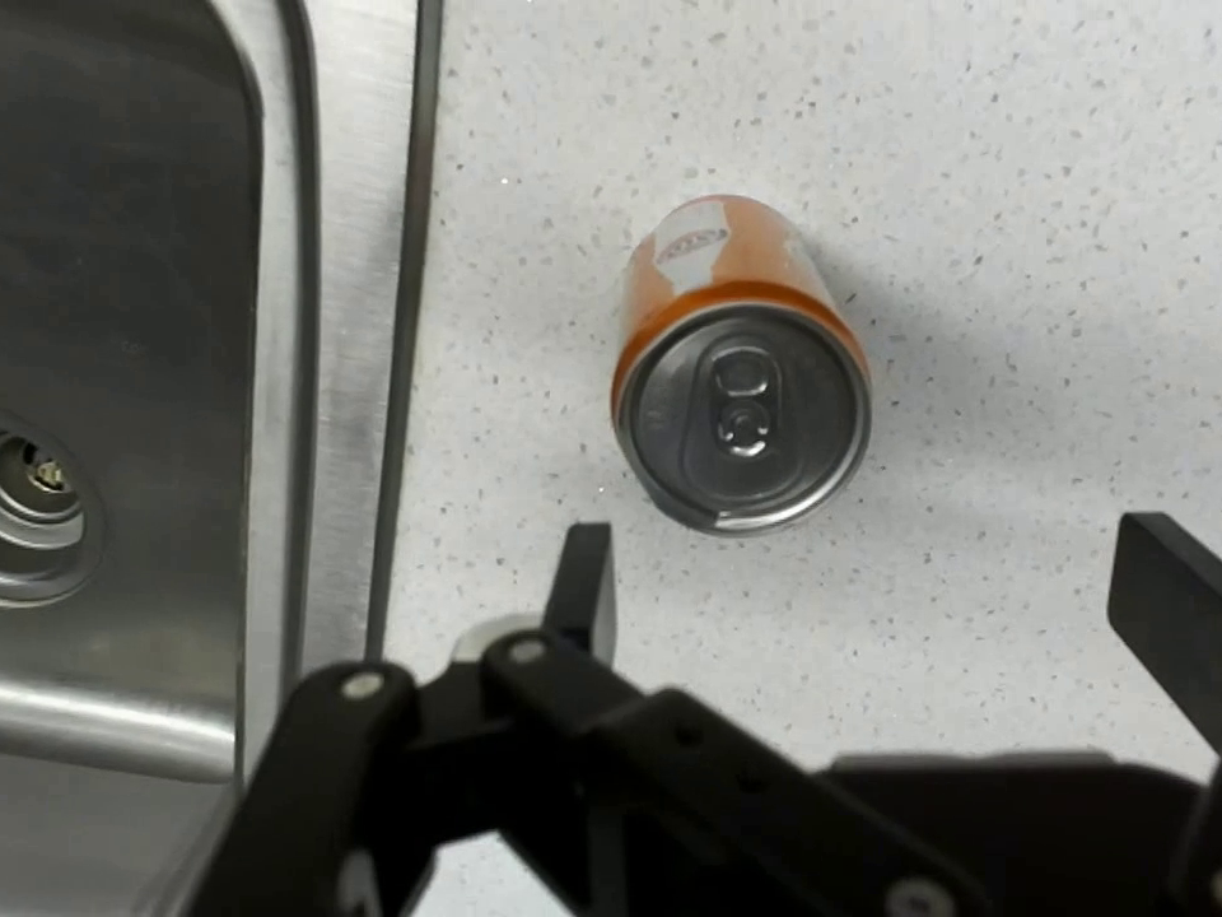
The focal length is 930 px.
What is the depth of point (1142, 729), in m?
0.36
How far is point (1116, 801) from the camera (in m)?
0.09
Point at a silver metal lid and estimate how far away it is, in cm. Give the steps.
Position in the image: (745, 418)
Endpoints: (643, 480), (849, 356)
Apparent size = sqrt((849 - 643)**2 + (480 - 356)**2) = 240 px
True size ~ 5.0 cm
Depth = focal length * true size / apparent size = 930 * 5.0 / 240 = 19.4 cm
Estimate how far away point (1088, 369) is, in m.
0.30
